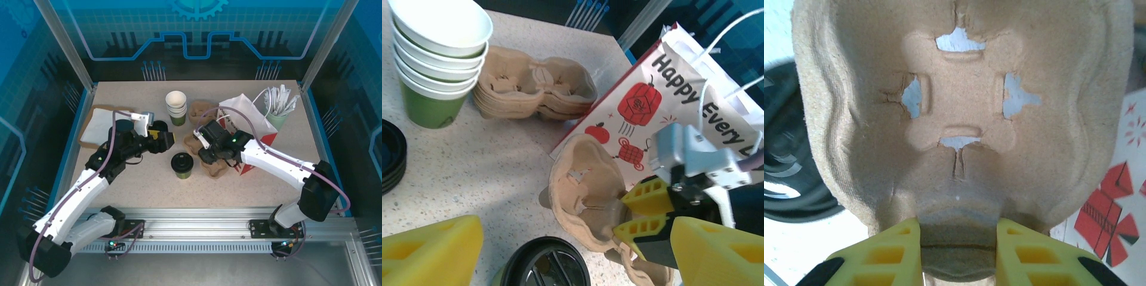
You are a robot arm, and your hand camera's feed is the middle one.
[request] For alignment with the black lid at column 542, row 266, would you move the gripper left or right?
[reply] Left, I think.
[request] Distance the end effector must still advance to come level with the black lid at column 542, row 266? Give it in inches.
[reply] It's 2.6 inches.
